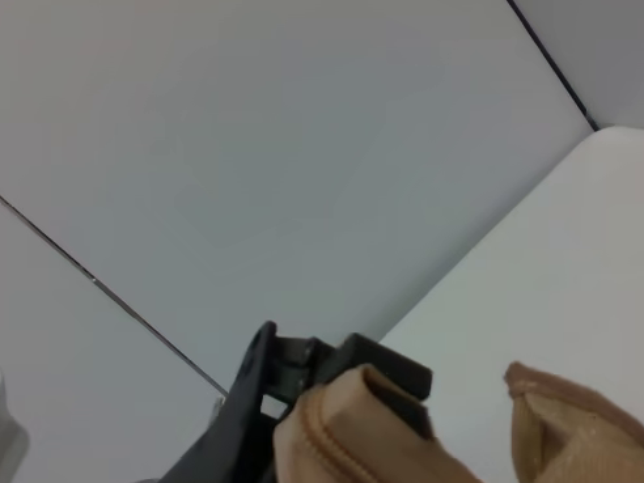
Given 27 cm, is the point at <623, 278> nearer the camera than that? Write 1 for yes and 0 for no.
=> 0
How far from the camera would you say the point at <333, 136> is (cm)? Just the number.
=> 68.2
Camera-wise, the point at <615, 305> or the point at <140, 85>, which is closer?
=> point at <615, 305>
How far away from the viewer does the point at <199, 225> sit (cm)? Just the number.
=> 67.1
How far does the point at <85, 424> lie from the point of view of this shot (cm)? Just the number.
=> 68.6
